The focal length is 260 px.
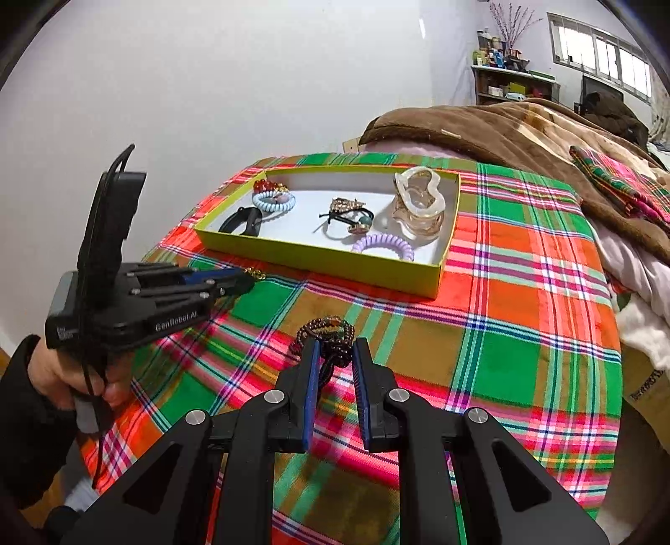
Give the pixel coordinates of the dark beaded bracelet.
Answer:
[327,333]

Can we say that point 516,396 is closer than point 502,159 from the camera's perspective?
Yes

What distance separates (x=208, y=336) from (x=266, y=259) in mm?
90

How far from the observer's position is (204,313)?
160 millimetres

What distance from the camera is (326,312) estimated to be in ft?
0.622

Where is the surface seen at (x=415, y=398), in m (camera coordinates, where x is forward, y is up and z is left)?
(0.075, -0.038, -0.027)

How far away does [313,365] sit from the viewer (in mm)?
97

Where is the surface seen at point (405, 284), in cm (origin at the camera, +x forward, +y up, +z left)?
(17.8, -0.2, -5.1)

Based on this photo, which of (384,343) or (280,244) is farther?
(280,244)

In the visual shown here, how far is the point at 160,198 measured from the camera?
0.748 metres

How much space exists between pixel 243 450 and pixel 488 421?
0.071m

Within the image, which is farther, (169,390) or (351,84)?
(351,84)

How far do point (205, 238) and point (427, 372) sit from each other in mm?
266

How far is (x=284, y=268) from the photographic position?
0.234 meters

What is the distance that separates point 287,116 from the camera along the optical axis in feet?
2.925

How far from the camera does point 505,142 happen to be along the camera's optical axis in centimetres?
38.2

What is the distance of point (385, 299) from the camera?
0.610 feet

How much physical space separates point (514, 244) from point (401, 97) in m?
1.407
